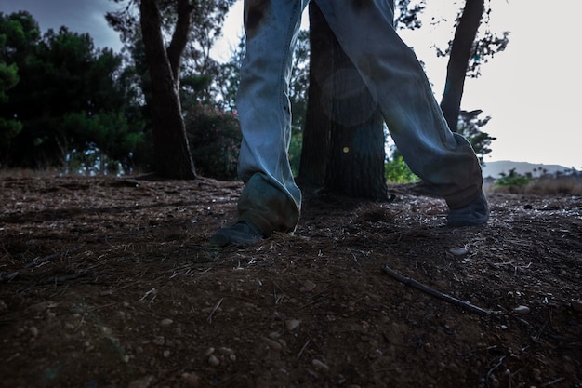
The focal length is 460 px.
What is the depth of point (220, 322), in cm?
114.5
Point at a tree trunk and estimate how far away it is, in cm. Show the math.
Location: (340, 123)
Endpoints: (312, 2), (355, 195)
Size in pixels = sqrt((355 - 312)^2 + (195 - 2)^2) = 198 px
Actual size: about 127.2 cm
Depth = focal length * actual size / size in pixels = 460 * 127.2 / 198 = 295.5 cm
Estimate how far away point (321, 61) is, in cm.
345.9
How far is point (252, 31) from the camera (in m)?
1.606
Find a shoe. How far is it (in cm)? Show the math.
Location: (237, 234)
Endpoints: (210, 239), (261, 232)
Size in pixels = sqrt((261 - 210)^2 + (239 - 232)^2) = 51 px
Actual size: about 17.0 cm
Depth = focal length * actual size / size in pixels = 460 * 17.0 / 51 = 153.3 cm
